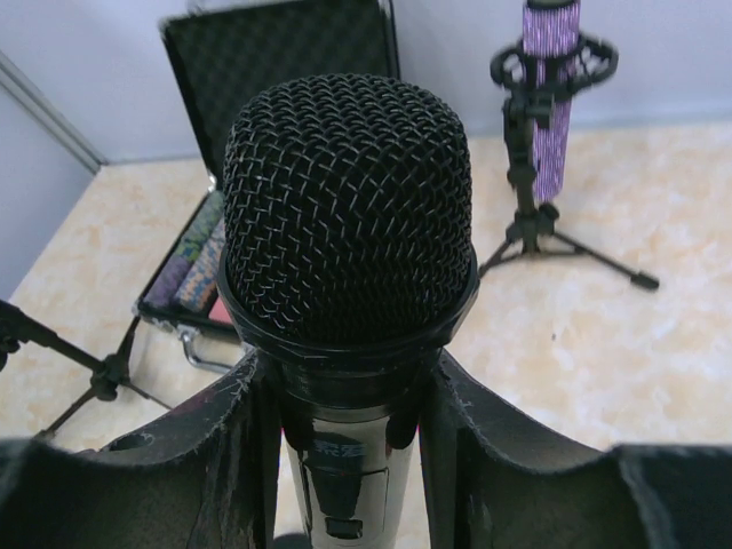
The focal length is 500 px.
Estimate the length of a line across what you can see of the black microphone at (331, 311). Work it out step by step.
Actual span ≈ 4.1 cm
Opposite edges: (229, 311), (467, 311)
Apparent span = 467 − 229 = 238 px
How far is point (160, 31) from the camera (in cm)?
59.3
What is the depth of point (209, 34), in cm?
57.3
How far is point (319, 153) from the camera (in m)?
0.069
